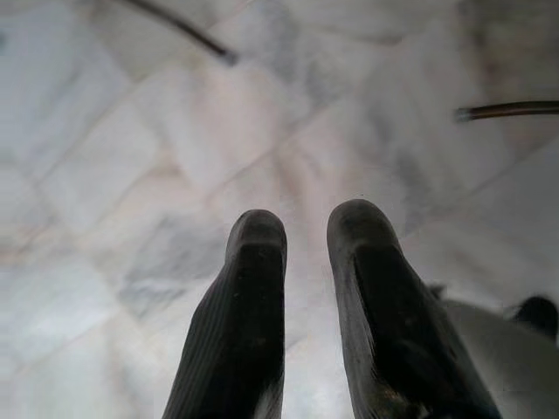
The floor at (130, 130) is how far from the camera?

30 in

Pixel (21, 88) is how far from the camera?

32 in

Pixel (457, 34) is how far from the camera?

32 in

